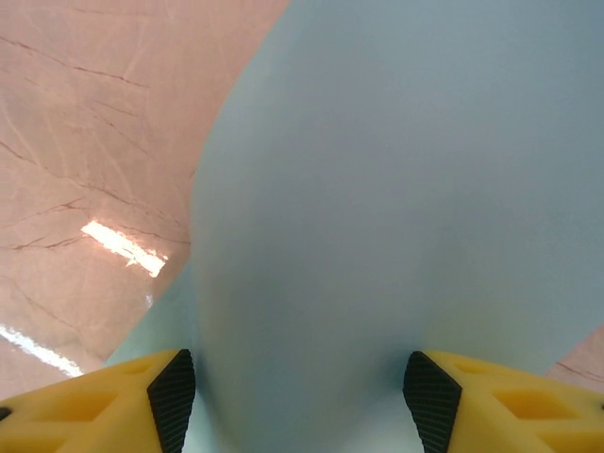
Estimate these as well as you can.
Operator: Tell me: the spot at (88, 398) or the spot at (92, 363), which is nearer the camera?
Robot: the spot at (88, 398)
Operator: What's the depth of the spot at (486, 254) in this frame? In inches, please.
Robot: 3.2 inches
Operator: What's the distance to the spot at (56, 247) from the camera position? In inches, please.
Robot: 3.6 inches
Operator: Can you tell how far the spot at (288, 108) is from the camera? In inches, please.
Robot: 3.1 inches
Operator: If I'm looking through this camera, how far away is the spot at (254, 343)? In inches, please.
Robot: 3.6 inches
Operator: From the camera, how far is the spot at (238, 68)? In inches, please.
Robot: 3.1 inches
